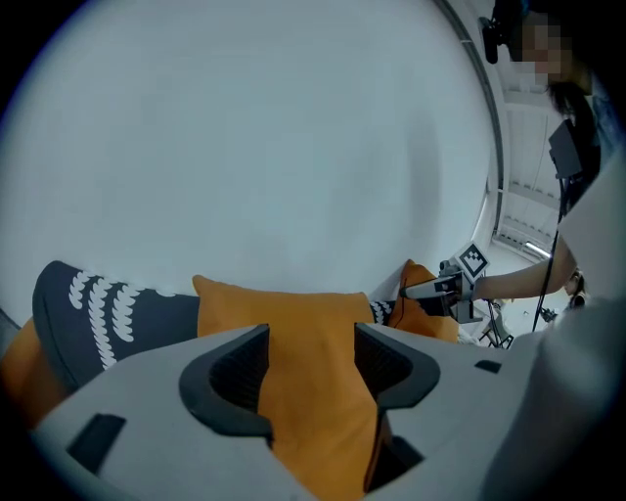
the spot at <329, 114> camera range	24cm
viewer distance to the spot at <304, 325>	22cm
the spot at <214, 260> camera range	25cm
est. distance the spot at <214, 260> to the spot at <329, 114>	37cm
